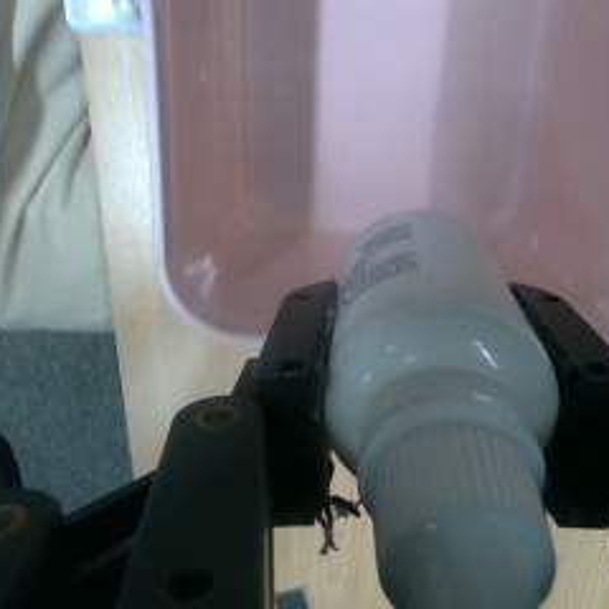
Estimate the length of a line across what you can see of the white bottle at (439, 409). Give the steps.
Real size ≈ 3.2 cm
Edges: (325, 407), (554, 411)
Size in the image = √((554 − 325)² + (411 − 407)²) = 229 px
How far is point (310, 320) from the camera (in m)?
0.094
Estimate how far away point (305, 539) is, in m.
0.359
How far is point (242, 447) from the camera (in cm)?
6.6
